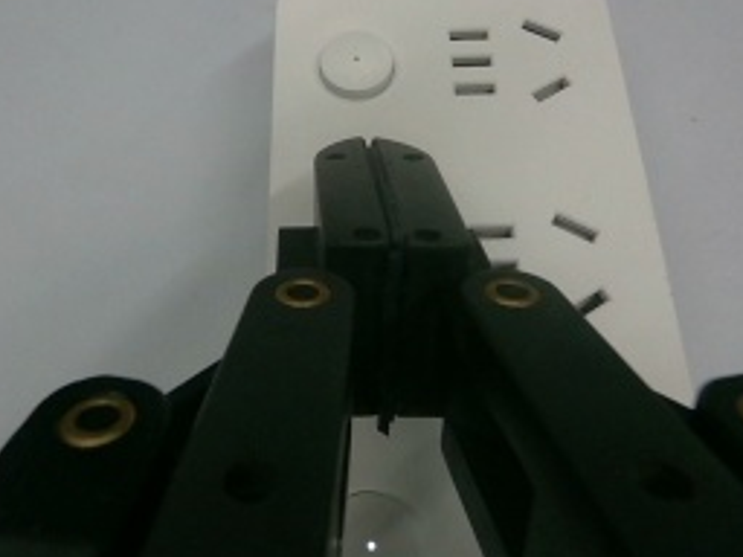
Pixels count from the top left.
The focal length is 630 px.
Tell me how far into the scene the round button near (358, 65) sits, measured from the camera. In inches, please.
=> 4.9 inches.
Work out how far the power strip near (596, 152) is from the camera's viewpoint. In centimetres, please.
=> 11.7 centimetres.
